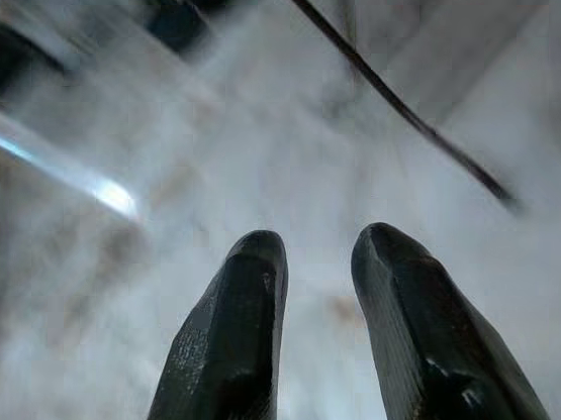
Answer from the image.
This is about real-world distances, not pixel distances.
Prompt: Distance of point (x=434, y=143) relative to point (x=529, y=81)? Reply in plain English.
Response: The distance from point (x=529, y=81) to point (x=434, y=143) is 24.2 cm.

Prompt: Find the distance between point (x=324, y=343) and the camera. Reply in plain English.
Response: Seen from the camera, point (x=324, y=343) lies at a depth of 88.0 cm.

Prompt: distance camera point (x=529, y=81)
Reply in plain English.
Response: Relative to the camera, point (x=529, y=81) sits at a depth of 89.5 cm.

Prompt: Estimate how far point (x=324, y=343) lies from point (x=505, y=159) in the physical scene. Reply in plain English.
Response: Taking depth into account, point (x=505, y=159) and point (x=324, y=343) are 55.3 cm apart.

Prompt: Estimate the camera's range to point (x=530, y=122). Reply in plain English.
Response: The distance between the lens and point (x=530, y=122) is 85.9 cm.

